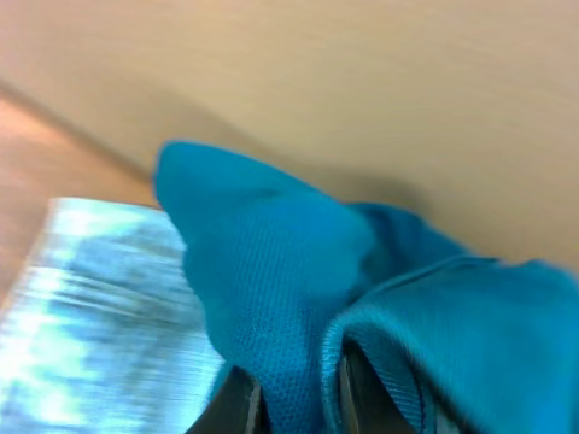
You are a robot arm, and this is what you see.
Is the surface at column 75, row 335 more in the foreground than the surface at column 551, row 118? (Y/N)
N
Is the surface at column 262, row 339 more in the foreground than the surface at column 110, row 303? (Y/N)
Y
Is the surface at column 17, row 197 more in the foreground than the surface at column 549, row 257? (Y/N)
N
distance camera the surface at column 534, row 176
In cm, please.
16.5 cm
what is distance between the surface at column 534, row 176 and the surface at column 262, row 339
In cm, please.
14.8 cm
